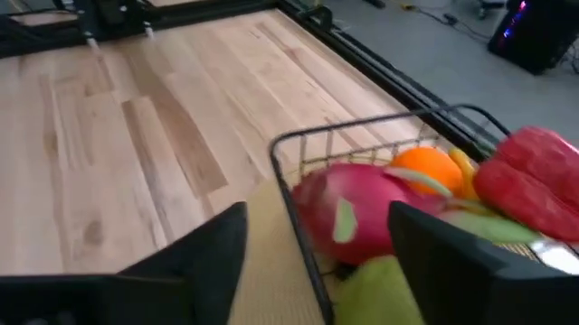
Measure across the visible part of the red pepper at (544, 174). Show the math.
Physical span ≈ 6.6 cm
Edge pixels: (520, 221), (563, 139)
Span in pixels = √((563 − 520)² + (221 − 139)²) = 93 px
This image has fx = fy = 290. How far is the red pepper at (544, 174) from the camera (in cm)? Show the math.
Distance from the camera = focal length × physical span / span in pixels = 290 × 6.6 / 93 = 20.6 cm
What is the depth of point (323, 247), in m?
0.237
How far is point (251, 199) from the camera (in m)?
0.353
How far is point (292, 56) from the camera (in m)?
0.575
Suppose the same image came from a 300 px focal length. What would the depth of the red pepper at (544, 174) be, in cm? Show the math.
Distance from the camera = focal length × physical span / span in pixels = 300 × 6.6 / 93 = 21.3 cm
